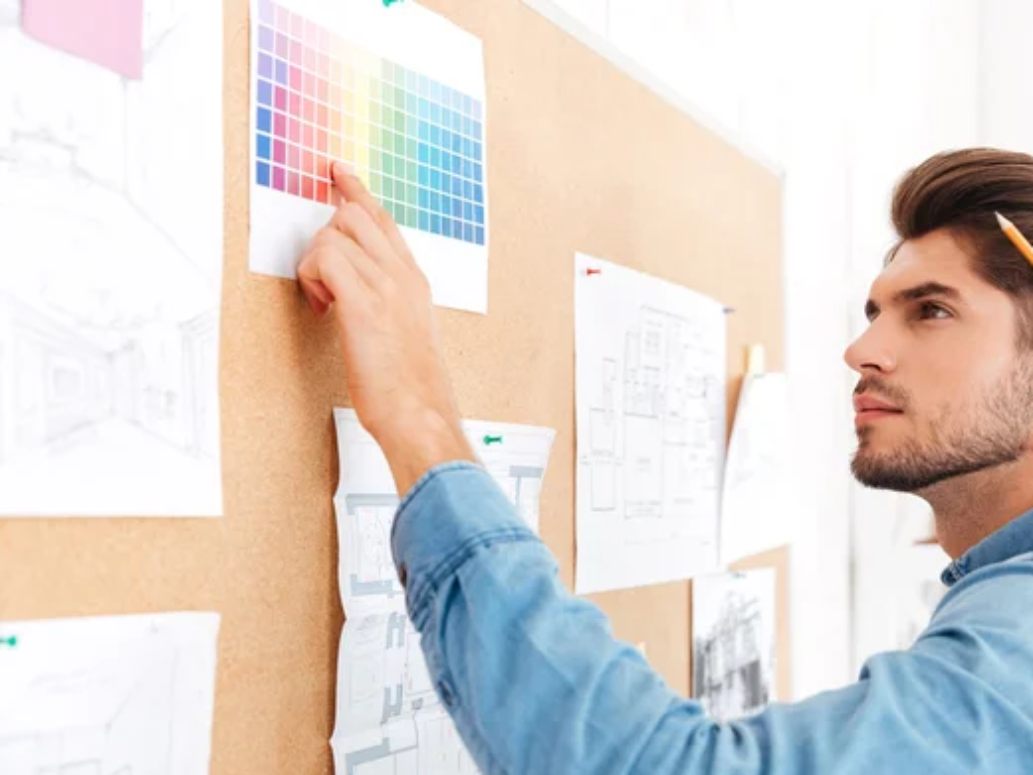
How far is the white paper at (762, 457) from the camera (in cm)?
148.7
